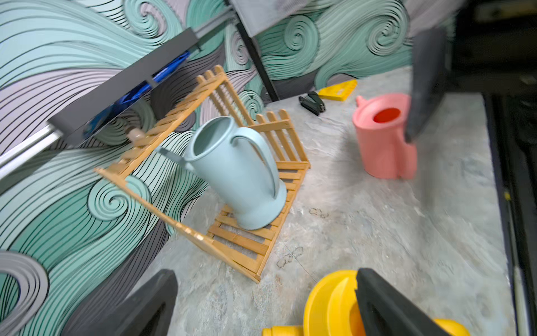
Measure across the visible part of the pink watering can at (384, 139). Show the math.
Physical size ≈ 14.6 cm
Edge pixels: (380, 96), (389, 178)
Size in pixels = sqrt((389 - 380)^2 + (178 - 96)^2) = 82 px
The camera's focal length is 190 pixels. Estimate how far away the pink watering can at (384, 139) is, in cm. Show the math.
Distance from the camera = focal length * physical size / size in pixels = 190 * 14.6 / 82 = 33.8 cm
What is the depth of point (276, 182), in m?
0.363
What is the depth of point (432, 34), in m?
0.142
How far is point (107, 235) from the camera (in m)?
0.527
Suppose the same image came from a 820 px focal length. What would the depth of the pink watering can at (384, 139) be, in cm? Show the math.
Distance from the camera = focal length * physical size / size in pixels = 820 * 14.6 / 82 = 146.0 cm
